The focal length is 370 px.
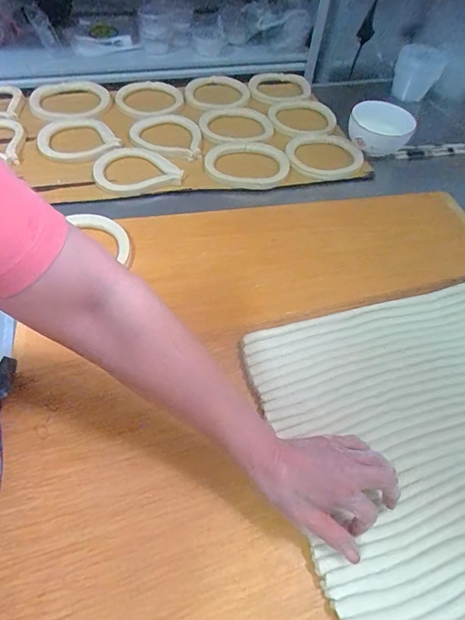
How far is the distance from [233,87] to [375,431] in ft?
3.198

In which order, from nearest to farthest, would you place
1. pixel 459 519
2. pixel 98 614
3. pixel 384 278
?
1. pixel 98 614
2. pixel 459 519
3. pixel 384 278

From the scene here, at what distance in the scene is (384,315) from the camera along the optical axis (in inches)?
22.05

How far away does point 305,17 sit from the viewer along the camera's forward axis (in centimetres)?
164.2

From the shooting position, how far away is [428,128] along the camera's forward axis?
2.908 ft

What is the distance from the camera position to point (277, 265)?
64.8cm

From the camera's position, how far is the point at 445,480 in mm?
432

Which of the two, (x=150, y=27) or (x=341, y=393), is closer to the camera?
(x=341, y=393)

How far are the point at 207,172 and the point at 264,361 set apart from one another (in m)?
0.457

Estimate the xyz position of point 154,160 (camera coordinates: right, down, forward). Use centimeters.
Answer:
(-16.5, -31.3, 77.0)

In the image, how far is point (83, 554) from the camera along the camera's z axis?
0.374 m

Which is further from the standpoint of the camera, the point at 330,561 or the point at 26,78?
the point at 26,78

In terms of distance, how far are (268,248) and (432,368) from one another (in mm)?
319

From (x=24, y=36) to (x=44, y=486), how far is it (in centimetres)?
178.9

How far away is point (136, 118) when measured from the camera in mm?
884

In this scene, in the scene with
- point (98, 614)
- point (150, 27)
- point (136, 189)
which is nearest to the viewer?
point (98, 614)

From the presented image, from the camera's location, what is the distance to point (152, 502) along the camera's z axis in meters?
0.405

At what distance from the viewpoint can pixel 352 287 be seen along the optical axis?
0.632m

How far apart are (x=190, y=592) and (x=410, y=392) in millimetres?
346

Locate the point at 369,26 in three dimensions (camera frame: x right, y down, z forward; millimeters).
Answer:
(518, -1076, 1412)

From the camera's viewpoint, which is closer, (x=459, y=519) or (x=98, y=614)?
(x=98, y=614)

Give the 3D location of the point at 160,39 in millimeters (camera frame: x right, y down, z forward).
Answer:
(-301, -1128, 1527)

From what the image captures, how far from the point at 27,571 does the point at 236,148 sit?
0.799 meters
